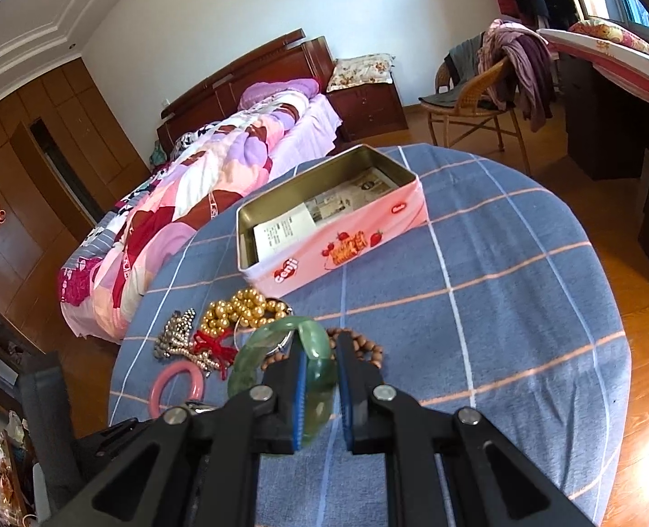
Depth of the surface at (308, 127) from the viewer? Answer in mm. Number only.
1452

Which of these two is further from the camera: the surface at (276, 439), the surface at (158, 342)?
surface at (158, 342)

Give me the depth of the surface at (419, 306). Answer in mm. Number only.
204

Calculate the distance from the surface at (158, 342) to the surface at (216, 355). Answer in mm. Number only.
115

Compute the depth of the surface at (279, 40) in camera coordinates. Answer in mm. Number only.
1735

